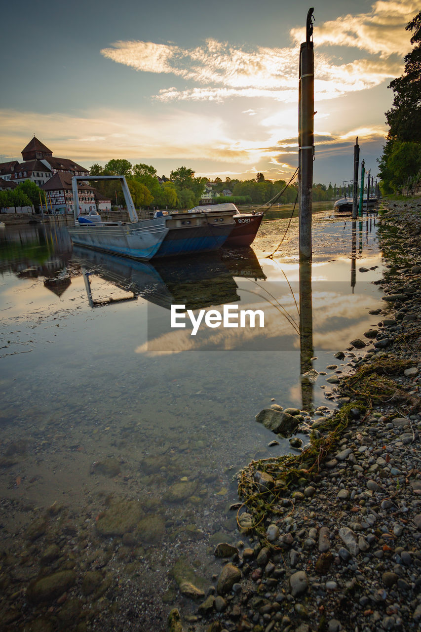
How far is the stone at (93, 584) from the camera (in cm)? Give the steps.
Edge pixels: (89, 571), (89, 594)
Real size ≈ 14.8 cm
Apparent size = 594 - 571 = 23 px
Focal length ≈ 340 px
Distance from the camera = focal length · real size / apparent size = 340 · 14.8 / 23 = 218.8 cm
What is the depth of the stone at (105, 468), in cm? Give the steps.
Edge pixels: (90, 467), (120, 467)
Real size ≈ 27.0 cm
Apparent size = 120 - 90 = 30 px
Distance from the camera = focal length · real size / apparent size = 340 · 27.0 / 30 = 306.0 cm
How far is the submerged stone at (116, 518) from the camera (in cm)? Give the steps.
Edge pixels: (101, 535), (138, 502)
Real size ≈ 36.6 cm
Apparent size = √((138 - 101)² + (535 - 502)²) = 50 px
Distance from the camera = focal length · real size / apparent size = 340 · 36.6 / 50 = 248.9 cm
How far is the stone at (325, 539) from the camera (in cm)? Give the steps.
Edge pixels: (324, 526), (324, 552)
Real size ≈ 15.3 cm
Apparent size = 552 - 526 = 26 px
Distance from the camera = focal length · real size / apparent size = 340 · 15.3 / 26 = 200.1 cm
